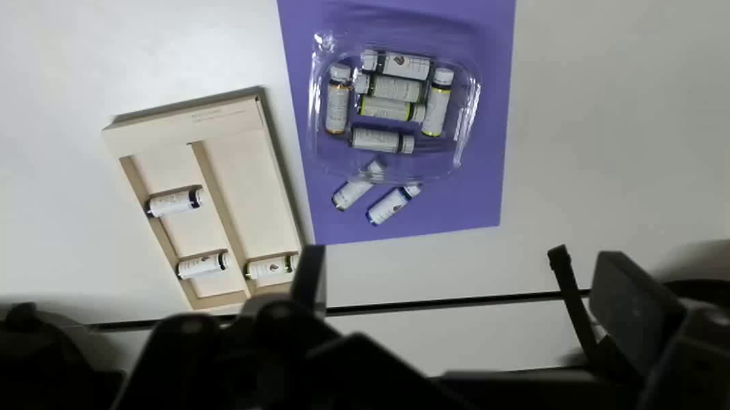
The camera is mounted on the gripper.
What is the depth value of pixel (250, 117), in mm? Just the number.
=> 569
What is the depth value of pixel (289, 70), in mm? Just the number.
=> 562
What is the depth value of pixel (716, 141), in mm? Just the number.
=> 648
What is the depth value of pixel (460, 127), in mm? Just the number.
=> 603
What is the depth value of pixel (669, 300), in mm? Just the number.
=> 127
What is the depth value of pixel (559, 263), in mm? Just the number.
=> 730
